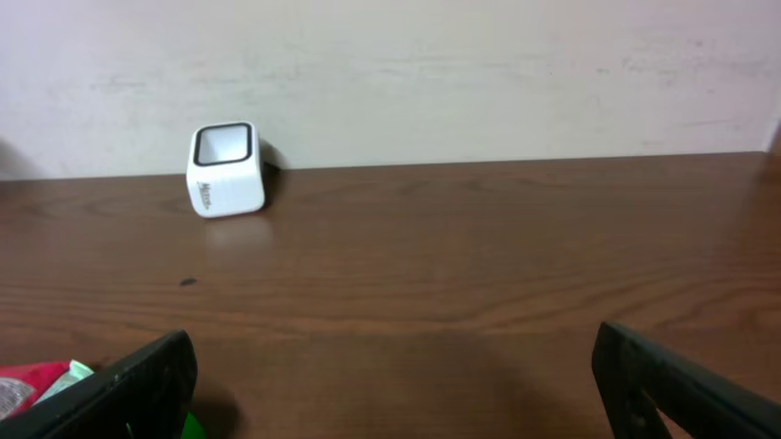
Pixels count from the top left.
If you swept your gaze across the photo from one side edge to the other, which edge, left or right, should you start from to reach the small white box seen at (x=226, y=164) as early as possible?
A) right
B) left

B

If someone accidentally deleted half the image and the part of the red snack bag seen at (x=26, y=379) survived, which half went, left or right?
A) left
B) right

B

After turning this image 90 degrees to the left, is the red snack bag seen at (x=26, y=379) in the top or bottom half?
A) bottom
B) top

A

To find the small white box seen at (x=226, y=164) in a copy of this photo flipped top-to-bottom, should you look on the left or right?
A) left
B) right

A

